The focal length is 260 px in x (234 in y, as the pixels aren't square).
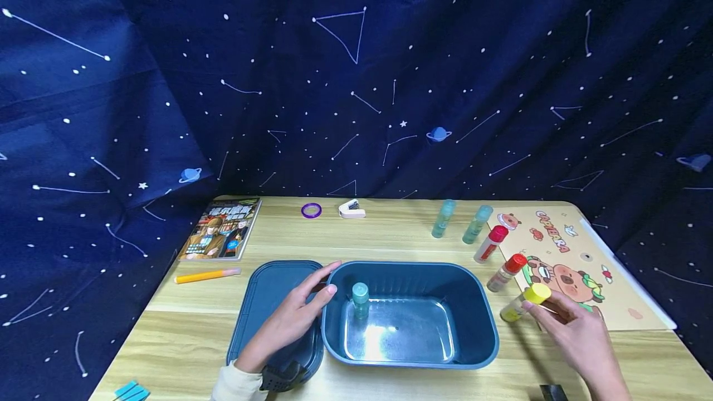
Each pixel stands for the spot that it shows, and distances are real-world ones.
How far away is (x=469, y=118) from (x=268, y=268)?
1.746 ft

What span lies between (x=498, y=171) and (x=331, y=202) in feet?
1.415

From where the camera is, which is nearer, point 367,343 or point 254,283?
point 367,343

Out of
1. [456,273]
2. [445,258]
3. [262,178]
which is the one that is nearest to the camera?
[456,273]

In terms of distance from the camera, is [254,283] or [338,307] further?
[254,283]

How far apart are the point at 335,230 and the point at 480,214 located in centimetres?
33.2

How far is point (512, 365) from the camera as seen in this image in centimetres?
43.6

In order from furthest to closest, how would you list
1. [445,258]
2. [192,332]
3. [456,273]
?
1. [445,258]
2. [192,332]
3. [456,273]

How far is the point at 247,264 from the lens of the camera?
0.586 m

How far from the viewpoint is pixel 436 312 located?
0.500m

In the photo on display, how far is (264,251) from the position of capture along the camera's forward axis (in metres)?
0.615

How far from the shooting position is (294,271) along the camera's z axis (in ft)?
1.888

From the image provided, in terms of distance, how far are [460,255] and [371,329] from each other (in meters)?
0.267

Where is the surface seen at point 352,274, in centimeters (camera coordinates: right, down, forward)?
(0.0, 14.6, 46.7)

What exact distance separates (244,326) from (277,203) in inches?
13.69

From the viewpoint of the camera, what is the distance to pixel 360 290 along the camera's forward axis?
41.5cm

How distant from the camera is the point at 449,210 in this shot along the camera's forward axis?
1.847 feet

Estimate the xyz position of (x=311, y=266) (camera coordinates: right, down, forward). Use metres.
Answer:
(-0.091, 0.161, 0.585)

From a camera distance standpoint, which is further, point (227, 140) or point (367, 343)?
point (227, 140)

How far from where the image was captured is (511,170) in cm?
63.2

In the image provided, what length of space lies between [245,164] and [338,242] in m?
0.307

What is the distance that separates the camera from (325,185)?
690mm

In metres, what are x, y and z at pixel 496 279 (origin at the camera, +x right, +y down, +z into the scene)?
(0.281, 0.170, 0.510)
